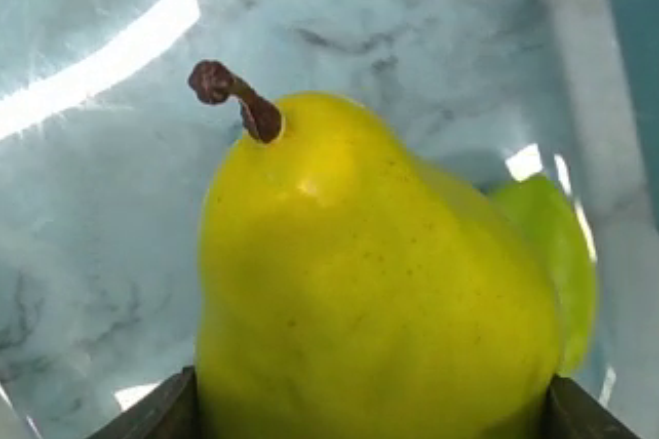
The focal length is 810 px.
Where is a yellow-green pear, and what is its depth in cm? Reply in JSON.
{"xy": [366, 349], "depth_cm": 11.7}
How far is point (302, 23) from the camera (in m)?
0.227
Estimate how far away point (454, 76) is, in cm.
23.8
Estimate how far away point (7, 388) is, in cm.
24.3
